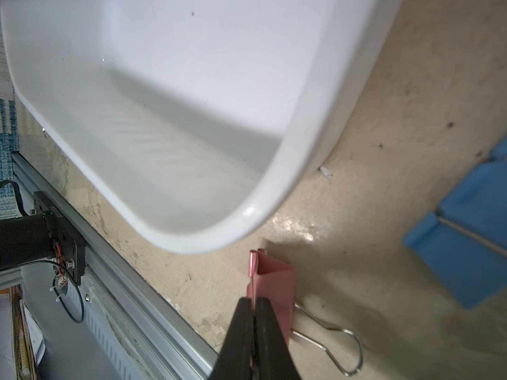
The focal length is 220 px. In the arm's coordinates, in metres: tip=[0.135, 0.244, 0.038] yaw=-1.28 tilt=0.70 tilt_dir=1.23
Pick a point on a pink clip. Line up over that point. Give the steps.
Pink clip: at (274, 281)
Spot straight below the gripper: (284, 283)
Error right in the image ≈ 0.004 m
Error up in the image ≈ 0.010 m
Image right, in the arm's axes = (cos(yaw), sin(yaw)) = (cos(-1.28), sin(-1.28)) = (0.287, -0.958)
Image up, in the arm's axes = (-sin(yaw), cos(yaw)) = (0.958, 0.287)
Move = error right · image right + error up · image up = 0.004 · (0.287, -0.958) + 0.010 · (0.958, 0.287) = (0.011, -0.001) m
Target = tip + move = (0.135, 0.244) + (0.011, -0.001) = (0.146, 0.243) m
Distance to move = √(0.011² + (-0.001)²) = 0.011 m
Lined up before moving (within 0.02 m)? 0.011 < 0.02, so yes
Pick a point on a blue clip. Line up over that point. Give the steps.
Blue clip: at (494, 232)
Spot straight below the gripper: (284, 283)
Error right in the image ≈ 0.075 m
Error up in the image ≈ 0.041 m
Image right, in the arm's axes = (cos(yaw), sin(yaw)) = (cos(-1.28), sin(-1.28)) = (0.287, -0.958)
Image up, in the arm's axes = (-sin(yaw), cos(yaw)) = (0.958, 0.287)
Move = error right · image right + error up · image up = 0.075 · (0.287, -0.958) + 0.041 · (0.958, 0.287) = (0.061, -0.060) m
Target = tip + move = (0.135, 0.244) + (0.061, -0.060) = (0.196, 0.184) m
Distance to move = √(0.061² + (-0.060)²) = 0.086 m
Lined up before moving (within 0.02 m)? 0.086 ≥ 0.02, so no
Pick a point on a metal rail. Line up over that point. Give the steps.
Metal rail: at (125, 271)
Spot straight below the gripper: (284, 283)
Error right in the image ≈ -0.191 m
Error up in the image ≈ -0.043 m (measured parallel to the ground, though from here the point appears above the landing spot)
Image right, in the arm's axes = (cos(yaw), sin(yaw)) = (cos(-1.28), sin(-1.28)) = (0.287, -0.958)
Image up, in the arm's axes = (-sin(yaw), cos(yaw)) = (0.958, 0.287)
Move = error right · image right + error up · image up = -0.191 · (0.287, -0.958) + (-0.043) · (0.958, 0.287) = (-0.096, 0.171) m
Target = tip + move = (0.135, 0.244) + (-0.096, 0.171) = (0.039, 0.415) m
Distance to move = √((-0.096)² + 0.171²) = 0.196 m
Lined up before moving (within 0.02 m)? 0.196 ≥ 0.02, so no
